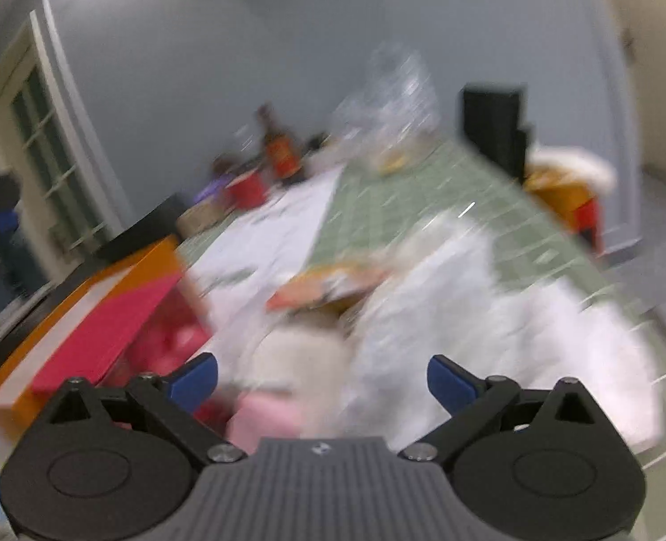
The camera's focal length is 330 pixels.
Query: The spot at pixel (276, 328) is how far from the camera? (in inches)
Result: 9.2
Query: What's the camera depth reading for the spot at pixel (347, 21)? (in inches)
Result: 31.7
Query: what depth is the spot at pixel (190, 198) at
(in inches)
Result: 45.2
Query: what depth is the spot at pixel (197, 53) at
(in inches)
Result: 34.4
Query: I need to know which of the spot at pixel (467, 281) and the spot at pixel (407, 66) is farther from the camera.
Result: spot at pixel (407, 66)
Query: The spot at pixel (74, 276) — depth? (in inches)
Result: 22.6
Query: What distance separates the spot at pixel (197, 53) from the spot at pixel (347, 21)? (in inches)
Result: 19.7
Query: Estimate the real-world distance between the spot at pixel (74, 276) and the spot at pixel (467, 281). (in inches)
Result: 29.7
